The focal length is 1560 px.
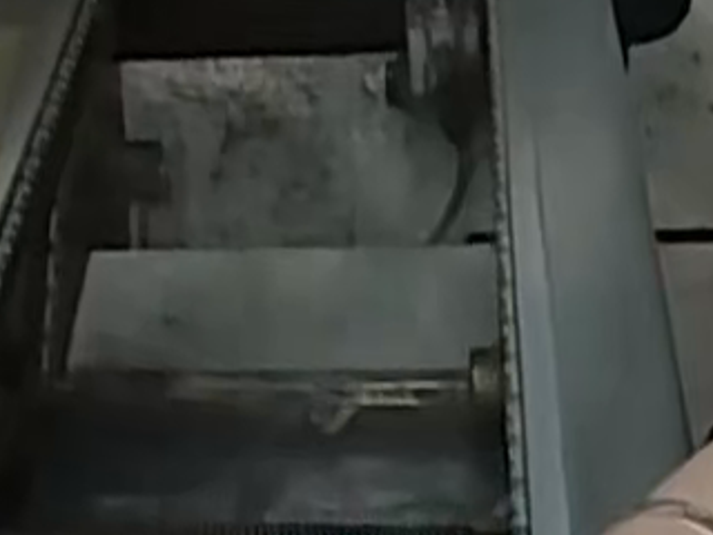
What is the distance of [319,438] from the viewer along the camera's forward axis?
1.979 ft

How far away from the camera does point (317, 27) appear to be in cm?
117.4

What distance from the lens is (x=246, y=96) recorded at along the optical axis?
0.76 m

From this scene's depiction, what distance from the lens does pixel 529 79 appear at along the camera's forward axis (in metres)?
0.71

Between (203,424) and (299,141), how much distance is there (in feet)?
0.71

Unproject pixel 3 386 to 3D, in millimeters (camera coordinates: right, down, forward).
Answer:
(-129, 44, 562)

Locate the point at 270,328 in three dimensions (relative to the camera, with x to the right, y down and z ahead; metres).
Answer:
(-0.039, 0.028, 0.713)

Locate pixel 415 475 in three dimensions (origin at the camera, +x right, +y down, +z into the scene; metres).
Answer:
(0.022, 0.079, 0.598)

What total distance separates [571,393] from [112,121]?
13.02 inches

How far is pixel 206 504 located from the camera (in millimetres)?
606

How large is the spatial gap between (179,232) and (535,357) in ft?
1.08

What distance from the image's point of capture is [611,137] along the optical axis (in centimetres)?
74.8

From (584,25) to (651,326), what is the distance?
0.739 ft

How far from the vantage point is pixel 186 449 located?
0.60 meters

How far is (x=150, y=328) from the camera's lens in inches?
26.79

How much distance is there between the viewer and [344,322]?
2.346ft
